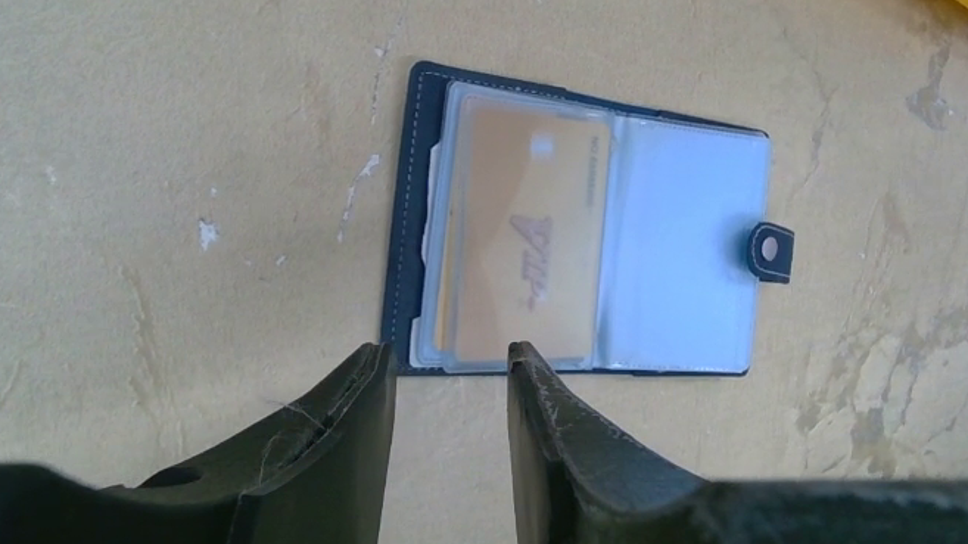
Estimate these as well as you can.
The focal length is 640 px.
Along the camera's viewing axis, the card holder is 23 cm out.
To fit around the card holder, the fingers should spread 10 cm.
